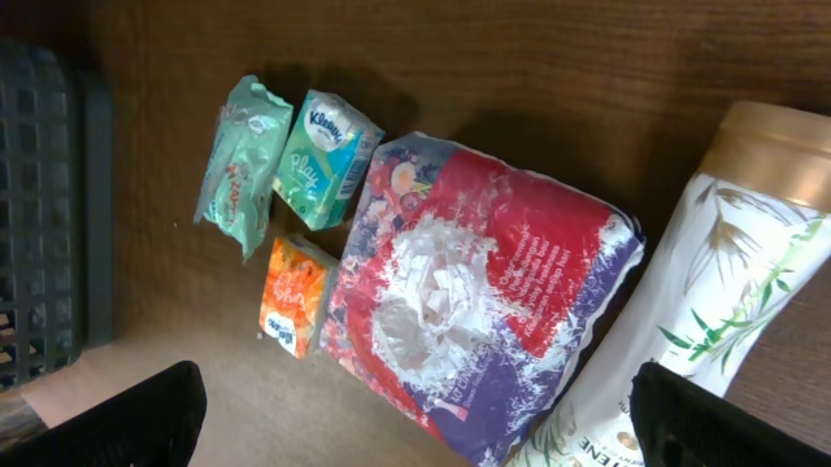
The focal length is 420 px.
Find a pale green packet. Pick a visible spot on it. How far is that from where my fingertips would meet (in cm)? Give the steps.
Where the fingertips would meet: at (410, 386), depth ≈ 9.5 cm
Pale green packet: at (255, 116), depth ≈ 27.8 cm
Ahead = object depth - fingertip depth = 27.8 - 9.5 = 18.3 cm
Right of the fingertips ≈ -10.3 cm
Down from the fingertips ≈ -11.2 cm
Distance = √(ahead² + right² + down²) = √(18.3² + (-10.3)² + (-11.2)²) = 23.8 cm
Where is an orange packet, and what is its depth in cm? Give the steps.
Location: (301, 266)
Edges: (281, 344), (308, 244)
Span in the image = √((308 - 281)² + (344 - 244)²) = 104 px
Actual span ≈ 7.6 cm
Distance from the camera = focal length × actual span / span in the image = 420 × 7.6 / 104 = 30.7 cm
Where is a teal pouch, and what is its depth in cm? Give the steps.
Location: (335, 136)
Edges: (297, 213), (350, 105)
Span in the image = √((350 - 297)² + (213 - 105)²) = 120 px
Actual span ≈ 7.7 cm
Distance from the camera = focal length × actual span / span in the image = 420 × 7.7 / 120 = 26.9 cm
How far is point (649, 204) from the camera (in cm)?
19.4
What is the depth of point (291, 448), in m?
0.35
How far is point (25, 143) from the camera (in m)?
0.40
